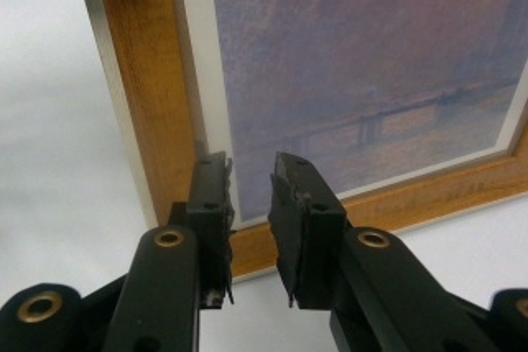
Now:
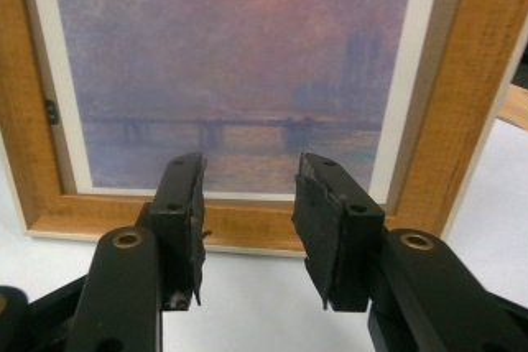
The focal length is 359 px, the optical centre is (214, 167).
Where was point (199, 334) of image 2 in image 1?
[278, 342]
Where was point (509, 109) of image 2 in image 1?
out of view
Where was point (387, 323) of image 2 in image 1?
on the gripper
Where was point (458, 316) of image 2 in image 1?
on the gripper
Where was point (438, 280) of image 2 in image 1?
on the gripper
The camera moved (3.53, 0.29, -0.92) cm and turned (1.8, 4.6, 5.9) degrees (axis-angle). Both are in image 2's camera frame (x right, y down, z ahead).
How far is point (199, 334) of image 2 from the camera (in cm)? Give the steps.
In image 1: (278, 342)
Lens distortion: small
Corrected for the turn = (278, 342) rotated by (-1.8, -4.6, -5.9) degrees = (268, 348)
Disparity in x = 268 − 199 = 69 px
Pixels from centre = 268 − 214 = 54 px
Depth = (focal length × move right − pixels from centre × move ahead) ÷ disparity = (359 × 3.53 − 54 × (-0.92)) ÷ 69 = (1267.27 − (-49.68)) ÷ 69 = 1316.95 ÷ 69 = 19.1 cm
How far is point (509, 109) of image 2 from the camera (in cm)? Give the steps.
In image 1: out of view, so can't triangulate
Depth by eye ≈ 33.6 cm
